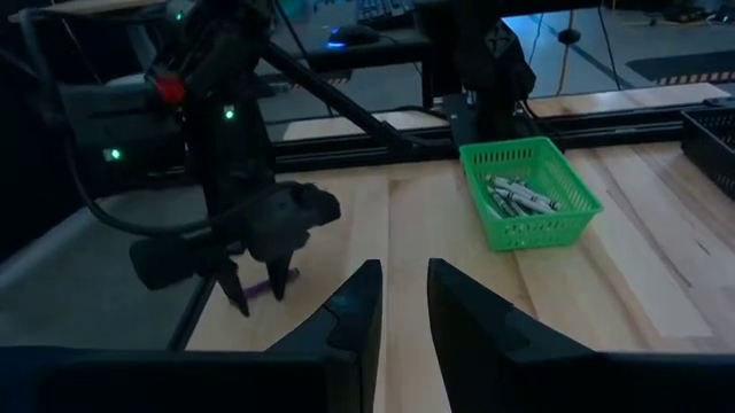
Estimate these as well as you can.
### Checking: how far is point [579, 204] from my camera right now?
A) 394 mm
B) 842 mm
C) 86 mm
D) 185 mm
A) 394 mm

### Checking: how far is point [677, 130] from my camera right now?
A) 244 mm
B) 115 mm
C) 519 mm
D) 54 mm
C) 519 mm

### Checking: how far is point [75, 205] from my camera right now?
A) 7068 mm
B) 2110 mm
C) 3862 mm
D) 1153 mm
B) 2110 mm

### Checking: how far is point [236, 211] from my camera right now?
A) 298 mm
B) 622 mm
A) 298 mm

### Checking: how far is point [636, 252] from my camera right now?
A) 381 mm
B) 786 mm
C) 1623 mm
A) 381 mm

### Checking: how far is point [249, 260] from my camera right now?
A) 128 mm
B) 238 mm
C) 443 mm
C) 443 mm

